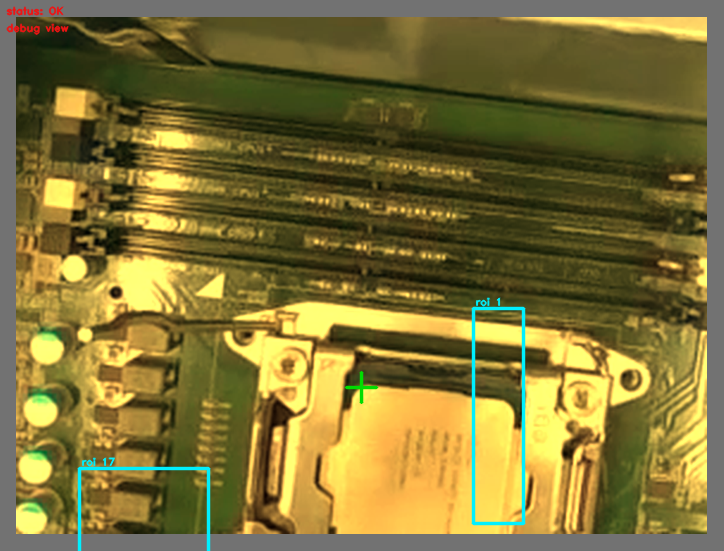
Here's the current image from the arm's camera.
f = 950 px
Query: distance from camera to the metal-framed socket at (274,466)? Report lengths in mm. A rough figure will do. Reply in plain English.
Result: It's about 233 millimetres away.
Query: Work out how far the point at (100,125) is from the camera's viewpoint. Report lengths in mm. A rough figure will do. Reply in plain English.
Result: Somewhere near 219 millimetres.
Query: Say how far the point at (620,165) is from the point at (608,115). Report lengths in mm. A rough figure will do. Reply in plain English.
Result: Just about 13 millimetres.
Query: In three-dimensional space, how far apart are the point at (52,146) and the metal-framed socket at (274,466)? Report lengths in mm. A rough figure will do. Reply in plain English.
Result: The distance is about 91 millimetres.
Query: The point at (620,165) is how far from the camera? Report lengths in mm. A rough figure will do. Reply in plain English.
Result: Estimated at 224 millimetres.
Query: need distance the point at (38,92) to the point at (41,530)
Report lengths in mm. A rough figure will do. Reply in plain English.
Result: My estimate is 108 millimetres.
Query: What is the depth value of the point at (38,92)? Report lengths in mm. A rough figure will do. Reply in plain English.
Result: The camera is 232 millimetres from the point at (38,92).
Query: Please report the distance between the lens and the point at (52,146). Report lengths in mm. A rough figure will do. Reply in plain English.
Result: I'd estimate 216 millimetres.
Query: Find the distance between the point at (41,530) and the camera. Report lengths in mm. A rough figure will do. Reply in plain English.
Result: I'd estimate 240 millimetres.
